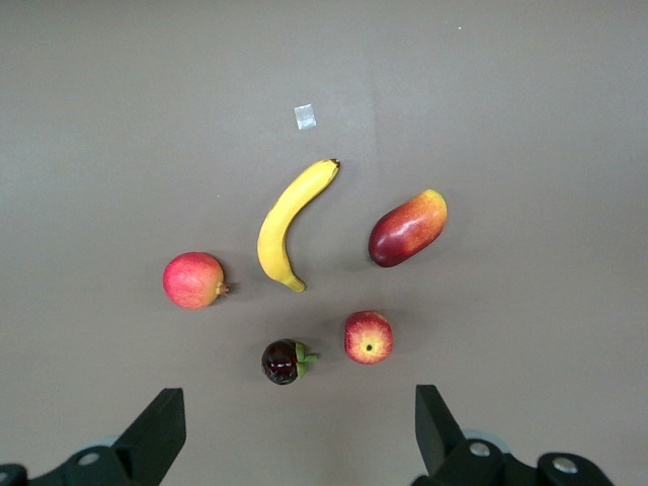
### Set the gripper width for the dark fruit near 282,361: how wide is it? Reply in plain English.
The dark fruit near 282,361 is roughly 0.063 meters across.

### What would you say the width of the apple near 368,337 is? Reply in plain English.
The physical width of the apple near 368,337 comes out to 0.065 meters.

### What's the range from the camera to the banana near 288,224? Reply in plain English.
The range from the camera to the banana near 288,224 is 0.523 meters.

